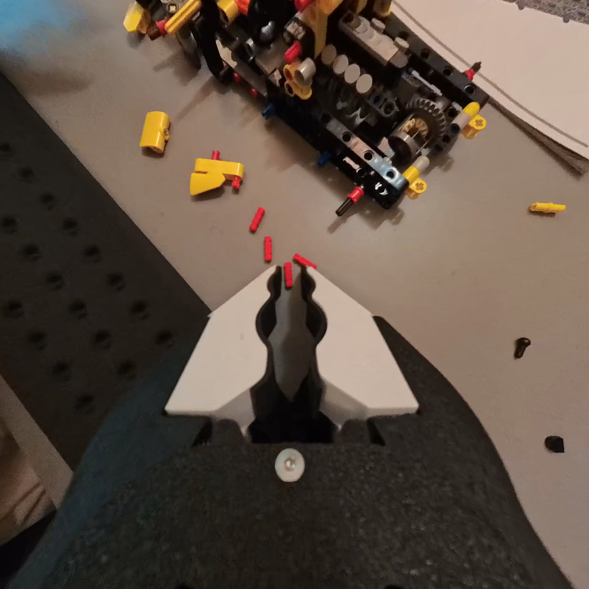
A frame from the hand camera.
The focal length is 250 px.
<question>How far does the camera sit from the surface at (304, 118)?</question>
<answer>About 14.5 centimetres.</answer>
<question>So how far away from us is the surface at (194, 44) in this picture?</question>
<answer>About 15.7 centimetres.</answer>
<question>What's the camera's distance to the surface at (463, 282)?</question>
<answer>About 15.2 centimetres.</answer>
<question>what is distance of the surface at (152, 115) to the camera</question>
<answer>About 16.1 centimetres.</answer>
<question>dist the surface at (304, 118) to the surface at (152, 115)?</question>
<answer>About 10.1 centimetres.</answer>
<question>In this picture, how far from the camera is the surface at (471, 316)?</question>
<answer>About 15.0 centimetres.</answer>
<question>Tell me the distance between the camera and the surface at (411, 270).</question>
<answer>About 15.4 centimetres.</answer>
